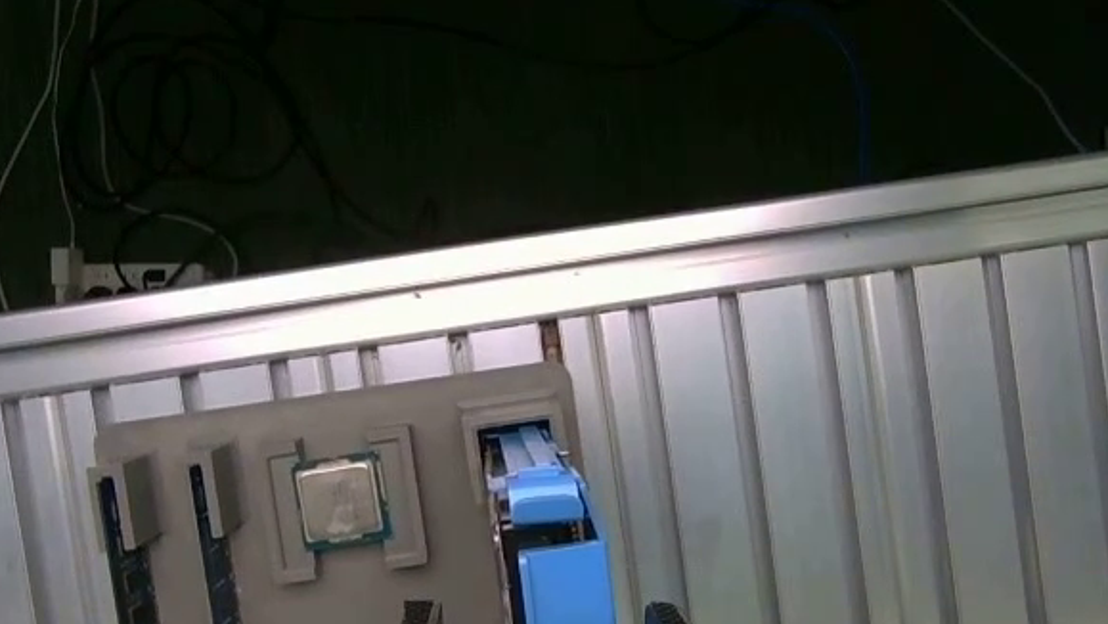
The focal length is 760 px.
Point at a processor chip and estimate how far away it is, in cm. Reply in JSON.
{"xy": [343, 512], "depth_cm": 31.5}
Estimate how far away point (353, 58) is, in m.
1.173
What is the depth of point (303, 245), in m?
1.175
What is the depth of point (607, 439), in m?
0.337
